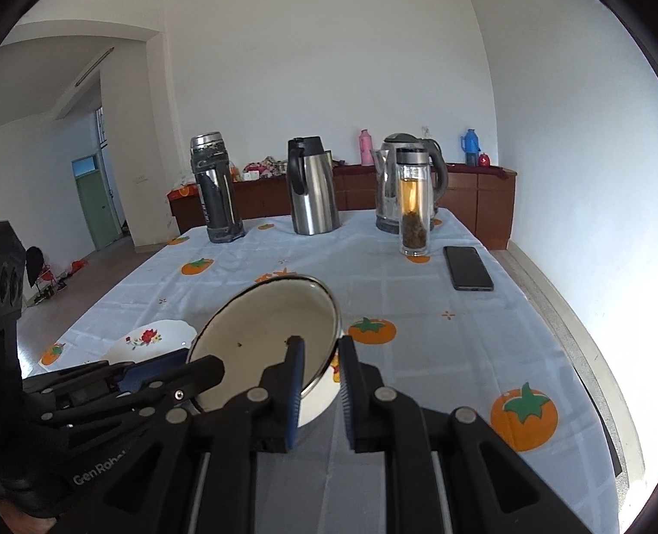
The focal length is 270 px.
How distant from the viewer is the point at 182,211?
253.9 cm

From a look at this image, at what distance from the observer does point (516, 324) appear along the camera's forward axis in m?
0.30

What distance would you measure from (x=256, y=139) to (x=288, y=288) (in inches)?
111.12

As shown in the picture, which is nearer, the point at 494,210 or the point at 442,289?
the point at 442,289

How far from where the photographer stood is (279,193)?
7.645ft

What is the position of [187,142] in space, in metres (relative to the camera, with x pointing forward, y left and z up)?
(2.624, 1.690, 1.542)

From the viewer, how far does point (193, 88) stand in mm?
2272

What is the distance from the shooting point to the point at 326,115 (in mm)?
2305

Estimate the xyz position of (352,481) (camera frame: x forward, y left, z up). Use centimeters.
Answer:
(16.4, -2.2, -17.6)

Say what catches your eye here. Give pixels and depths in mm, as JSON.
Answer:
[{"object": "black phone", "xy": [467, 268], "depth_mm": 437}]

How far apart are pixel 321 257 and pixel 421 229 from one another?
0.694ft

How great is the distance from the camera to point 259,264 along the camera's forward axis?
55.9 cm

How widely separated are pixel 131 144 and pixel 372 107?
321.8 centimetres

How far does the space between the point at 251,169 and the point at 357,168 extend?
108.5cm

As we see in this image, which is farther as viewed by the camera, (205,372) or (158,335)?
(158,335)

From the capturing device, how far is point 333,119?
91.10 inches

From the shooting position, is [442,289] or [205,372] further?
[442,289]

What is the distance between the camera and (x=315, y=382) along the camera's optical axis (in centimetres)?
10.8
